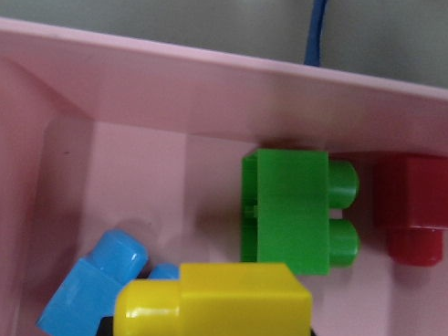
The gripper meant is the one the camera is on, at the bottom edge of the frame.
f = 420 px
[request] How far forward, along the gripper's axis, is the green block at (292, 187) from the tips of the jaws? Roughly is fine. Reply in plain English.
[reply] Only counting the approach direction, the green block at (292, 187) is forward of the fingertip plane by 5 cm.
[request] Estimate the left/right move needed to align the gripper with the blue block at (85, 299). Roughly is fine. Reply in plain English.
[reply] Laterally, the blue block at (85, 299) lies away from the gripper tips by 6 cm left.
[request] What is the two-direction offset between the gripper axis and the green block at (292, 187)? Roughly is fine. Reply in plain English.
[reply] Aligning the claw with the green block at (292, 187) in gripper coordinates takes 4 cm right and 5 cm up.
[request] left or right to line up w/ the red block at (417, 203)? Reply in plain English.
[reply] Horizontally, the red block at (417, 203) is offset from the gripper to the right.
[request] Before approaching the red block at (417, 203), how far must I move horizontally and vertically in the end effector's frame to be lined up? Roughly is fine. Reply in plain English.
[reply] To center the red block at (417, 203) on the tool axis, the gripper moves 11 cm right and 4 cm up.
